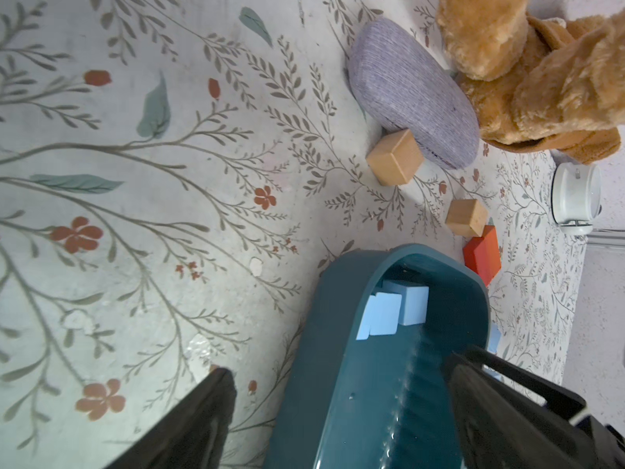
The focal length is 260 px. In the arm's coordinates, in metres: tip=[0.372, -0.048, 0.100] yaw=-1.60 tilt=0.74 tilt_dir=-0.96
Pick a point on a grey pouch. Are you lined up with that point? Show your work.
Grey pouch: pixel (413, 97)
Where the gripper would land if lowered vertically: (261, 307)
Gap right in the picture: about 0.101 m
Gap up in the picture: about 0.137 m
Picture right, in the arm's axes = (cos(yaw), sin(yaw)) = (cos(-1.60), sin(-1.60)) = (-0.029, -1.000)
Picture up, in the arm's axes = (-sin(yaw), cos(yaw)) = (1.000, -0.029)
Move = gap right * picture right + gap up * picture up = 0.101 * (-0.029, -1.000) + 0.137 * (1.000, -0.029) = (0.134, -0.105) m
Target = tip + move = (0.372, -0.048) + (0.134, -0.105) = (0.506, -0.153) m
Distance to move = sqrt(0.134^2 + (-0.105)^2) = 0.170 m
Lined up (within 0.02 m)? 0.170 >= 0.02, so no
